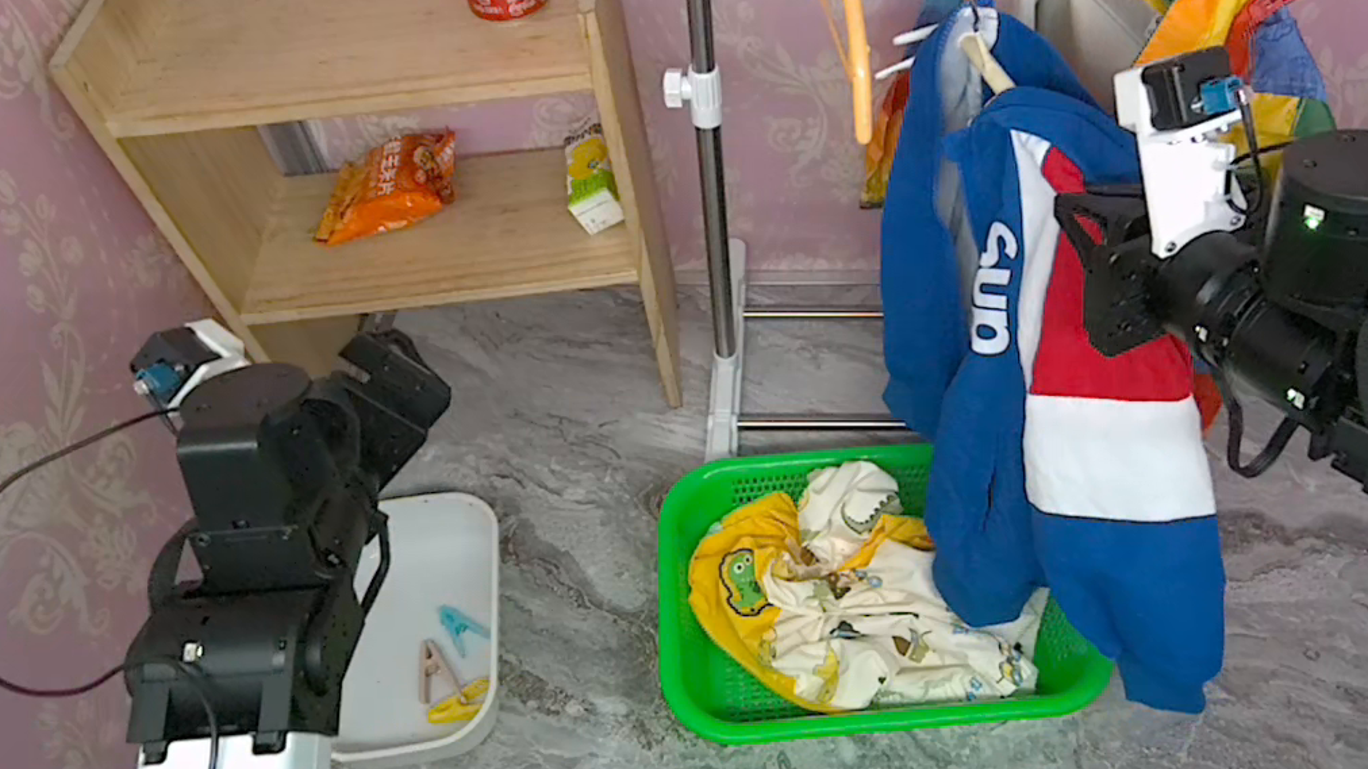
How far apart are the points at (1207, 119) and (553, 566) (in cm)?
74.1
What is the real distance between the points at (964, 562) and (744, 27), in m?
0.569
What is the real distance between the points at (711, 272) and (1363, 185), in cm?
67.1
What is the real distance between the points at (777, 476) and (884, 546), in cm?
12.6
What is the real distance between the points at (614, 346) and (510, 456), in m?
0.181
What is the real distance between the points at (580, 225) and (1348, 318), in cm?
70.9
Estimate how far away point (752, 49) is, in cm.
102.2
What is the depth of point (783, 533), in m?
0.933
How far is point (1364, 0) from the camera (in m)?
0.976
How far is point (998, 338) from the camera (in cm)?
68.1
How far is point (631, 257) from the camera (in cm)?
93.0
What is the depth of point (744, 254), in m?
1.208
